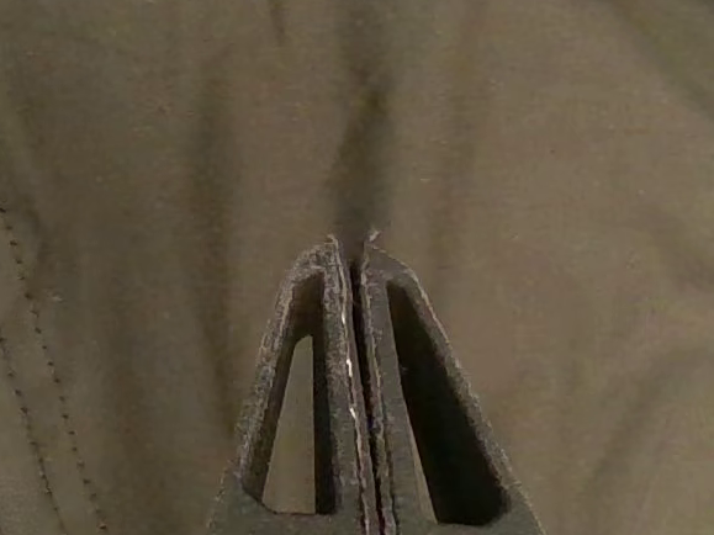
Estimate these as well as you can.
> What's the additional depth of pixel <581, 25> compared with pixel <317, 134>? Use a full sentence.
In this image, pixel <581, 25> is behind pixel <317, 134> by roughly 2.5 centimetres.
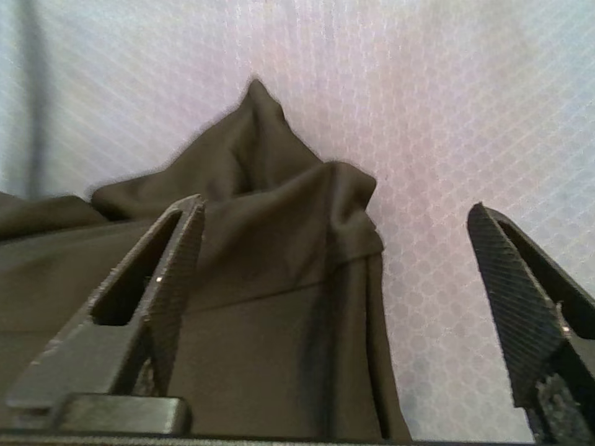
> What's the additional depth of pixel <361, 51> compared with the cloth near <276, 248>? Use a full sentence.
In this image, pixel <361, 51> is behind the cloth near <276, 248> by roughly 3.7 centimetres.
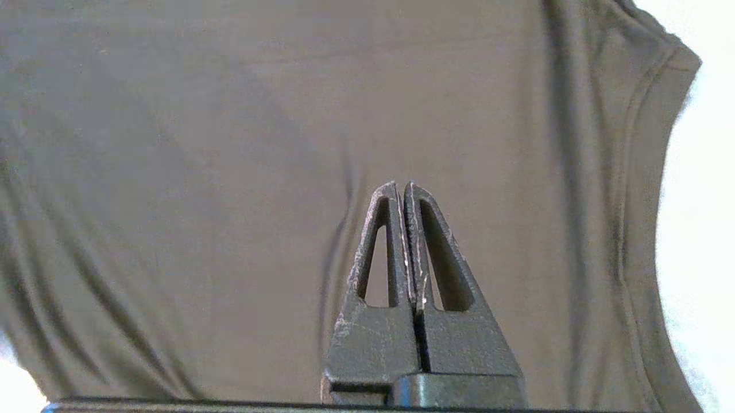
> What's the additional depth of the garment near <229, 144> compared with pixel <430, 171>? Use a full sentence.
In this image, the garment near <229, 144> is behind pixel <430, 171> by roughly 5.5 centimetres.
